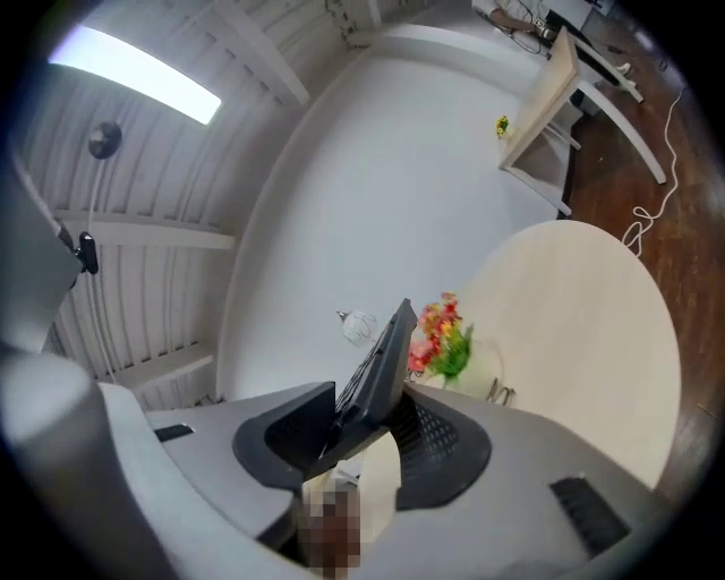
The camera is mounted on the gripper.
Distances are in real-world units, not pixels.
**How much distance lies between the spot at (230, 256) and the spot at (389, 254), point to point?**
1.68 m

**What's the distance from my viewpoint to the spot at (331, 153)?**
1.32 m

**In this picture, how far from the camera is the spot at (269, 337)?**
1.70 m

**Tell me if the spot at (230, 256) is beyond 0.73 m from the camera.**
Yes

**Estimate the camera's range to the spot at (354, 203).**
1.34 m

